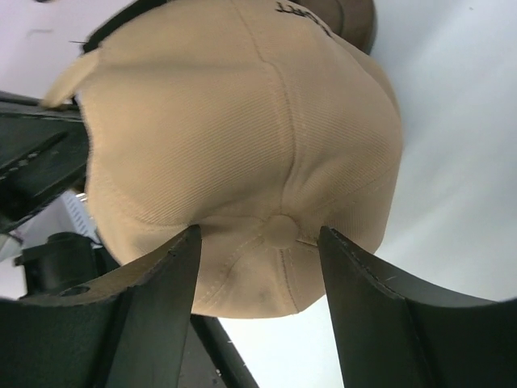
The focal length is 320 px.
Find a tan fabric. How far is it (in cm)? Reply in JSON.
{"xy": [239, 121], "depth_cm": 12.3}
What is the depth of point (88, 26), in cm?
49.1
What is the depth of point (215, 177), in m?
0.127
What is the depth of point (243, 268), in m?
0.153
